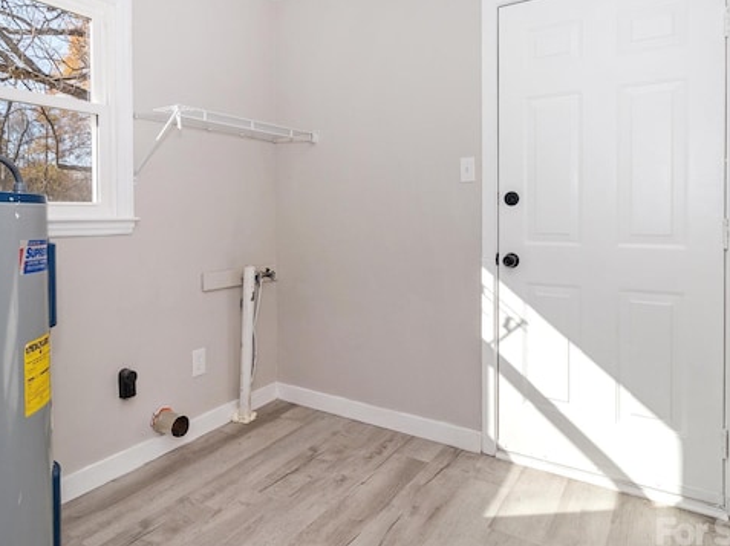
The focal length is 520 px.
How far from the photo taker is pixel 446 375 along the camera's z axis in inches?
104

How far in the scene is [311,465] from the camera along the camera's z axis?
7.90ft

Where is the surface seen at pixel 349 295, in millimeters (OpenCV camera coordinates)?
(-91, 123, 2905)

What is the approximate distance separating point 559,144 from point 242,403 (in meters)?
2.03

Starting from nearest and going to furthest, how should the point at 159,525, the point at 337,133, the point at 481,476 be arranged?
1. the point at 159,525
2. the point at 481,476
3. the point at 337,133

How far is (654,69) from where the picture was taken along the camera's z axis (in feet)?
6.81

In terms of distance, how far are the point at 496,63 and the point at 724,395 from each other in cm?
161

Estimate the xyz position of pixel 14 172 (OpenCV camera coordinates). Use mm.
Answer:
(-981, -282, 1368)

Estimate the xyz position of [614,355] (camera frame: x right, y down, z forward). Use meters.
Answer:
(1.02, 0.33, 2.25)

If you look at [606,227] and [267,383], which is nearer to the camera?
[606,227]

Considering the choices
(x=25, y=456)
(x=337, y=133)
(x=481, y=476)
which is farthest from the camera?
(x=337, y=133)

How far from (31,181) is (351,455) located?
185 cm

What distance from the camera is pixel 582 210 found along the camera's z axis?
7.42 ft

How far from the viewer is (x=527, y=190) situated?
7.74ft

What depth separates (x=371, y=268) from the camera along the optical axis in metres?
2.82

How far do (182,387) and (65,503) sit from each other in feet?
2.29

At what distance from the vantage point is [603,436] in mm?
2302

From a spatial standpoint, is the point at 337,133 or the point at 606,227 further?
the point at 337,133

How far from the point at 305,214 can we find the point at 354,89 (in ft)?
2.49

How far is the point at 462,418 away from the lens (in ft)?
8.59

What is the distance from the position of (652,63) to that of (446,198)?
3.22 feet

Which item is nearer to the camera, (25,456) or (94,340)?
(25,456)

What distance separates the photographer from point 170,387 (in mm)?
2516
